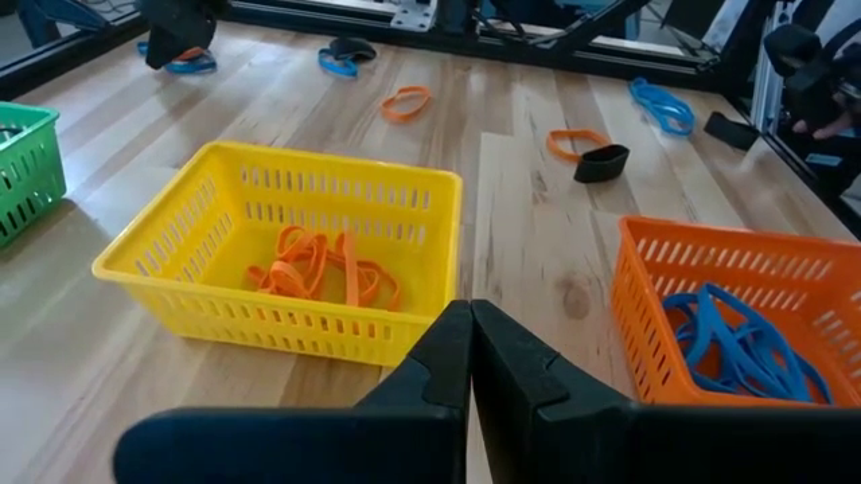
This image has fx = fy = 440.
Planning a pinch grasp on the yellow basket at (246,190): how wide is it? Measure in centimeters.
About 15.1 cm
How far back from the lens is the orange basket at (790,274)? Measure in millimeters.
About 259 mm
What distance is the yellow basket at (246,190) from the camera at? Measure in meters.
About 0.269 m
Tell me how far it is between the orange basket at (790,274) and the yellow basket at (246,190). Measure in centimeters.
About 33.4 cm
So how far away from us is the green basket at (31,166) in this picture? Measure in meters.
About 0.256 m
